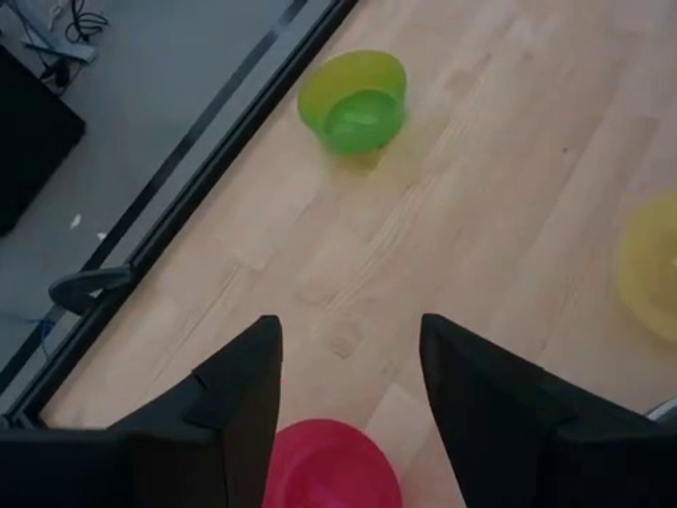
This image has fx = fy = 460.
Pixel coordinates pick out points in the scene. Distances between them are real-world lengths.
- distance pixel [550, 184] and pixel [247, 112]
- Approx. 13.9 in
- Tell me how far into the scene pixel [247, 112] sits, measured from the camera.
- Approx. 22.1 in
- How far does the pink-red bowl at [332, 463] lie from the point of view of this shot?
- Approx. 14.2 in
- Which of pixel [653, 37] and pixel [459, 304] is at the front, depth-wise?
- Pixel [459, 304]
